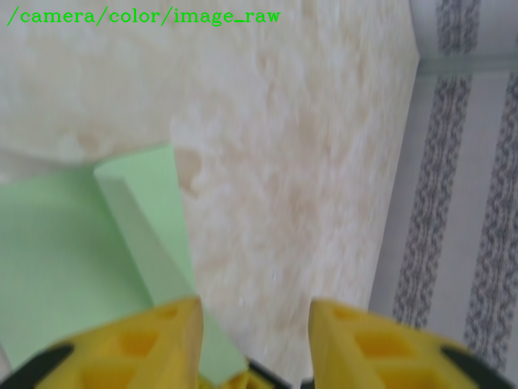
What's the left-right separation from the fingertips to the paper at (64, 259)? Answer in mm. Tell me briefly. For the paper at (64, 259): 83 mm to the left.
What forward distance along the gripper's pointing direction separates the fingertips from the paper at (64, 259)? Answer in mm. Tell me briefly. 41 mm from the fingertips.
